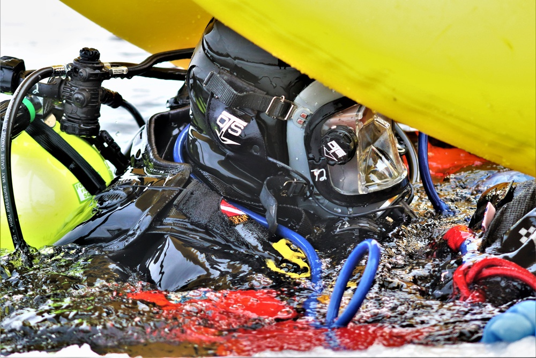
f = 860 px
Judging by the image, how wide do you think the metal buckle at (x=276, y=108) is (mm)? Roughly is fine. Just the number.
36
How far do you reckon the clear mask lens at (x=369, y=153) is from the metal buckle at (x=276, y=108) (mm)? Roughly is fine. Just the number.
134
